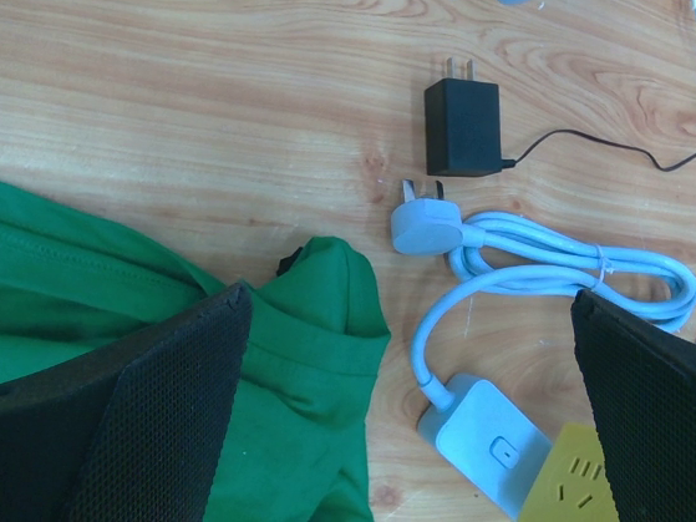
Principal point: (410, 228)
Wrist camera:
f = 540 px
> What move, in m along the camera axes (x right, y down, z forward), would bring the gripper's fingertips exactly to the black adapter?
(0.027, -0.085, 0.132)
